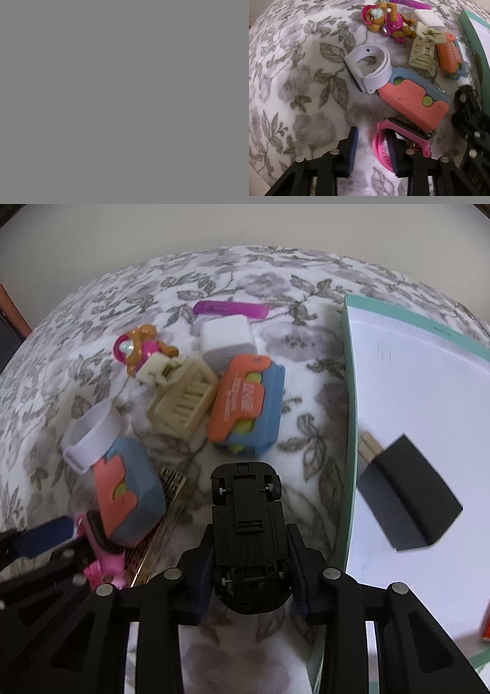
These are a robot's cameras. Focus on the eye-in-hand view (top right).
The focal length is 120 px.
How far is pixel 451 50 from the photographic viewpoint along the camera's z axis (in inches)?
4.57

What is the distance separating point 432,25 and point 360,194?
241mm

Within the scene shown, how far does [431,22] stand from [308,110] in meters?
0.207

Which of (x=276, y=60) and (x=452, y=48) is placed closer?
(x=452, y=48)

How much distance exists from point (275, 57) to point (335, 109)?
0.575ft

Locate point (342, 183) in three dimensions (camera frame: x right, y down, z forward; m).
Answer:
(-0.033, 0.103, 0.112)

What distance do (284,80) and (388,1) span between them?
0.238m

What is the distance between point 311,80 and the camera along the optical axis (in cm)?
14.3

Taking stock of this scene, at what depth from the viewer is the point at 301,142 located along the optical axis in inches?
4.98

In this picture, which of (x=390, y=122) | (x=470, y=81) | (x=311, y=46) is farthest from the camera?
(x=311, y=46)

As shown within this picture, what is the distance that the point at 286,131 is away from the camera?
13.1 cm

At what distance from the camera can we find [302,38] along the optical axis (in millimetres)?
164

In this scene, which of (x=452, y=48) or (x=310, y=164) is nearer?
(x=310, y=164)

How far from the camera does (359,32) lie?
15.4 cm

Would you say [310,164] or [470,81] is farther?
[470,81]

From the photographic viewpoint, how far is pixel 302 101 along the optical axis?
138 millimetres

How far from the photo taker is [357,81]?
0.352 ft

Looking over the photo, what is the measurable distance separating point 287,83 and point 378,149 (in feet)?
0.521

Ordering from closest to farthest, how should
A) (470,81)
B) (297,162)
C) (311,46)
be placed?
(297,162) → (470,81) → (311,46)

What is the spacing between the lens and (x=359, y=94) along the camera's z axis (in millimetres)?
134

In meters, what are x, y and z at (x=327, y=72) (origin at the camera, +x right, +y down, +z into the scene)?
(-0.055, -0.033, 0.144)

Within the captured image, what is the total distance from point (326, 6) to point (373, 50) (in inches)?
7.06

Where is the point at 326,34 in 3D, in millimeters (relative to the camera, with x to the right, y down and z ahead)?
(-70, -104, 160)
